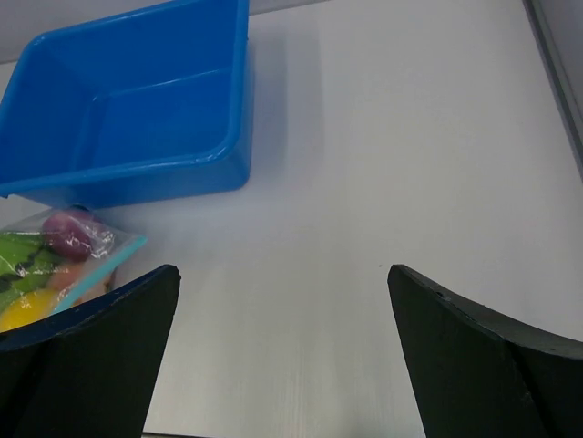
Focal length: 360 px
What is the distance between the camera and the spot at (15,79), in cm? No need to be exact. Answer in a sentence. From where the picture was taken, the spot at (15,79) is about 55 centimetres away.
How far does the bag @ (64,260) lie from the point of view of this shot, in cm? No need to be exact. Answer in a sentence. The distance between the lens and the bag @ (64,260) is 43 centimetres.
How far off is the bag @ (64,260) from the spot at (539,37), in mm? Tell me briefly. Straight-line distance, the spot at (539,37) to the bag @ (64,260): 714 millimetres.
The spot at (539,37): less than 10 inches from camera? No.
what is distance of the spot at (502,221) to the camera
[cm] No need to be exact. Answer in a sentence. The distance between the lens and the spot at (502,221) is 42 centimetres.
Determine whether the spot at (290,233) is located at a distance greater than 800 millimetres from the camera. No.
